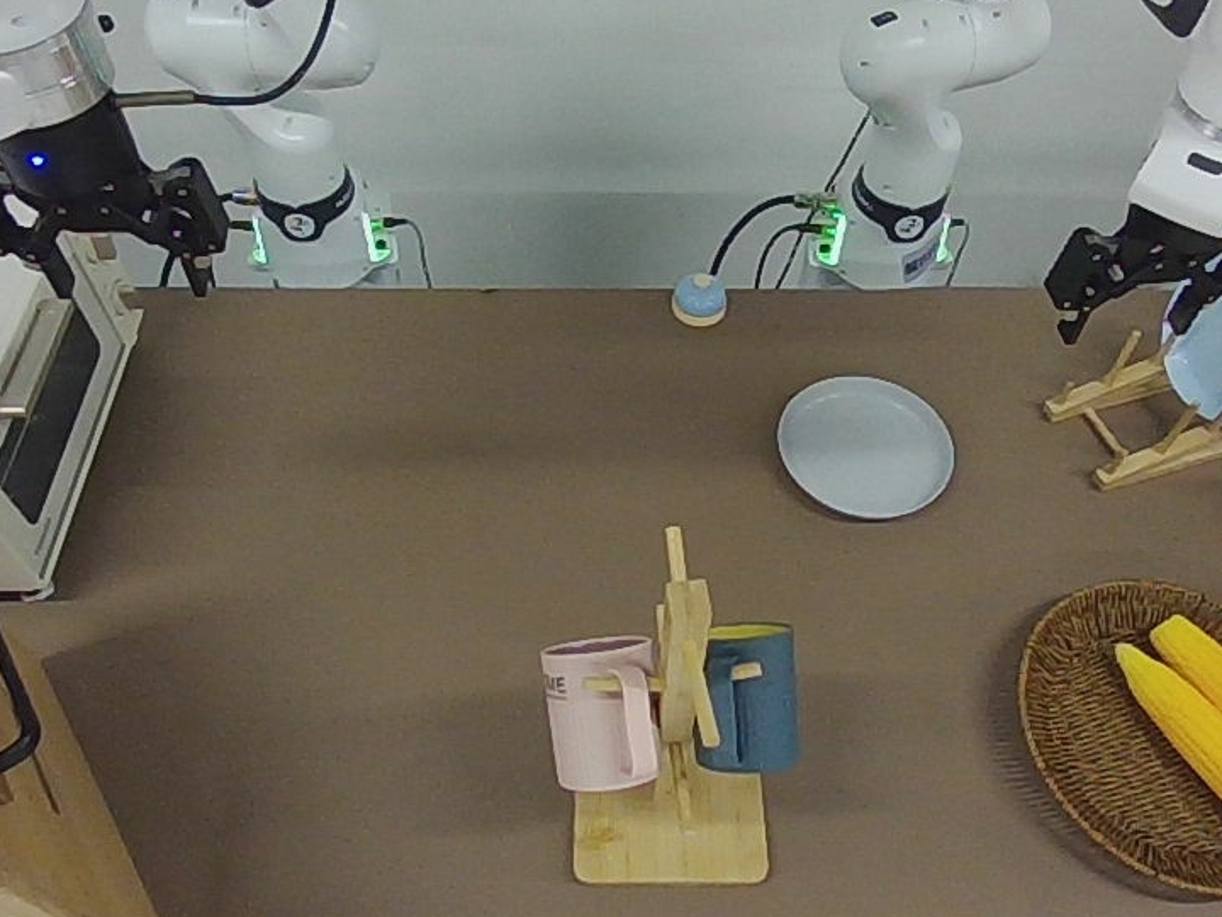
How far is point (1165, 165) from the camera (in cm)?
65.9
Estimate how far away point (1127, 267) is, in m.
0.769
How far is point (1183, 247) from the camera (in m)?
0.725
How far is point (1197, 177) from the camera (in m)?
0.652
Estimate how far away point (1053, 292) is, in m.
0.796
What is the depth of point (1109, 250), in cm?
76.1
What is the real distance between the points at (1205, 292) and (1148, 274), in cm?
7.3
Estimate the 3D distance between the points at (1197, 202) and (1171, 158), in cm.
3.6
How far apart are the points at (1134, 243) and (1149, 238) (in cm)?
1.7
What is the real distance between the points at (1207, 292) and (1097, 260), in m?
0.114
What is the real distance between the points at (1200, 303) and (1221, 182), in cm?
18.8
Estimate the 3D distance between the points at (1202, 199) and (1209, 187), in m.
0.009
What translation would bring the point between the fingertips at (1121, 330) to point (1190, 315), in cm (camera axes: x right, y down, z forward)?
4.4, -0.9, -2.3
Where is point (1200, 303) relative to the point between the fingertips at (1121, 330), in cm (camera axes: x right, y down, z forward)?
4.7, -1.7, -3.2
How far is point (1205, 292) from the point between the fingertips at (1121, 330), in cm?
6.6
